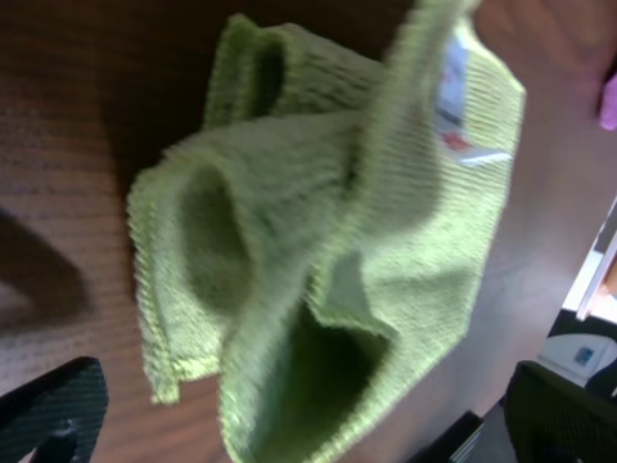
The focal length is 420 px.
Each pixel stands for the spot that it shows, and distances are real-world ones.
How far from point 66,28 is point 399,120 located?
0.223 ft

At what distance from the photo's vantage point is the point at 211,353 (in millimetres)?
117

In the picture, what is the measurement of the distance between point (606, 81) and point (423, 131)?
0.376 meters

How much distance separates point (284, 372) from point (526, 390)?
0.168 feet

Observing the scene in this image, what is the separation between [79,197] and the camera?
0.094 m

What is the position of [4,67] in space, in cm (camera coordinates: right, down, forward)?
(-5.6, -3.0, 7.5)

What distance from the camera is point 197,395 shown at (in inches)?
5.98

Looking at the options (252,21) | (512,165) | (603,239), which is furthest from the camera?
(603,239)

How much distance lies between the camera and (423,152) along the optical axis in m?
0.099

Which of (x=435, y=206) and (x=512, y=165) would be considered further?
(x=512, y=165)

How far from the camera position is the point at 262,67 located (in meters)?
0.101

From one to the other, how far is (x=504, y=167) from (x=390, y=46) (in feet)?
0.204

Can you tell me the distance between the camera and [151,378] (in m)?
0.102

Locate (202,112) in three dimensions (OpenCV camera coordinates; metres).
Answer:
(-0.027, -0.031, 0.107)

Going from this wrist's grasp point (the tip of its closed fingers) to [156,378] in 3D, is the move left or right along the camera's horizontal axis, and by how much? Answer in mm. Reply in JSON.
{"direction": "left", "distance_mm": 35}

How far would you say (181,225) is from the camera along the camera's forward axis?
8.7 centimetres

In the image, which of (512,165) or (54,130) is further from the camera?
(512,165)

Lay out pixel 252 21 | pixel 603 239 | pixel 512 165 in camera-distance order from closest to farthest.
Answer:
pixel 252 21
pixel 512 165
pixel 603 239

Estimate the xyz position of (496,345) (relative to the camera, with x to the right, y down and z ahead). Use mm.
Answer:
(225, 136, 501)

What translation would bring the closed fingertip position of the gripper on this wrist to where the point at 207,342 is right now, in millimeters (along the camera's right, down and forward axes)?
(-25, -4, 17)

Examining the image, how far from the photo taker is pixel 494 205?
161 mm

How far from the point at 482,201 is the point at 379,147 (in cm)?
8.1

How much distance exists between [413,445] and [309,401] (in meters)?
0.382

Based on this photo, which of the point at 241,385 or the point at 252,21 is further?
the point at 252,21

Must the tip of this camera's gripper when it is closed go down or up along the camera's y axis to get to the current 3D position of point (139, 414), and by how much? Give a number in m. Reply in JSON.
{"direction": "down", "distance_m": 0.026}

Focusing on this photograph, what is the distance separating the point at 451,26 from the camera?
0.091 metres

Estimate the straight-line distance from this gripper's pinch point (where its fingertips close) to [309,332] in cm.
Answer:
1.1
